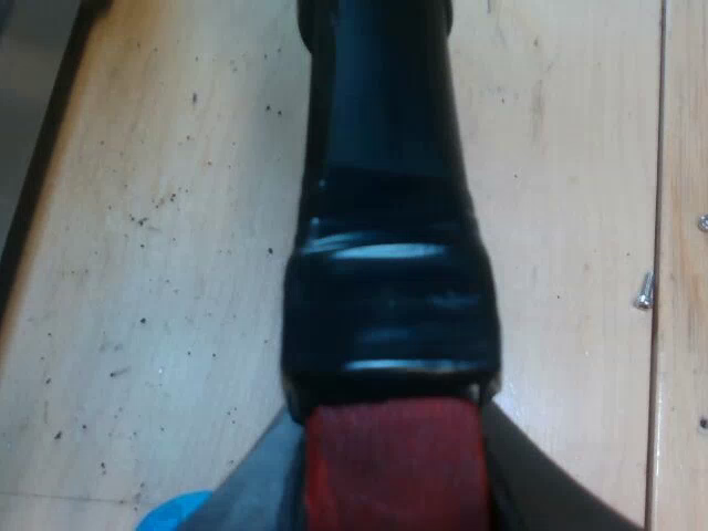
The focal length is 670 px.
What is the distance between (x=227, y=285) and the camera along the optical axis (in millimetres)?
234

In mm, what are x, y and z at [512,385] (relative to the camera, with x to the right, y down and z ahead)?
(50, 34, 224)

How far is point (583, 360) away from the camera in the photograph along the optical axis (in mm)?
226

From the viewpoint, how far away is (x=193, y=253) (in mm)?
238

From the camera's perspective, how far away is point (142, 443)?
0.219 metres

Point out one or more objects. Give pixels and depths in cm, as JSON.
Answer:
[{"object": "small screw", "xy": [645, 291], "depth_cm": 23.2}]

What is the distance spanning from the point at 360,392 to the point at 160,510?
5.68 inches

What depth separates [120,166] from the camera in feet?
0.812

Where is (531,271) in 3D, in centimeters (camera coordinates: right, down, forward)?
(5.9, -0.4, 23.5)

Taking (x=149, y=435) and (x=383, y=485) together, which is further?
(x=149, y=435)

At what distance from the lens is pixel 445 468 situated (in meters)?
0.081

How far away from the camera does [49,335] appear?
0.229 metres

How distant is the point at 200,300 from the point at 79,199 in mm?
60

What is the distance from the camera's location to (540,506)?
7.6 centimetres

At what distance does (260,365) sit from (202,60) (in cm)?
12.2

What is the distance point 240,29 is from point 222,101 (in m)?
0.033

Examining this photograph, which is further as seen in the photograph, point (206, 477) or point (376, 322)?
point (206, 477)

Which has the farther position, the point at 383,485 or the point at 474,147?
the point at 474,147
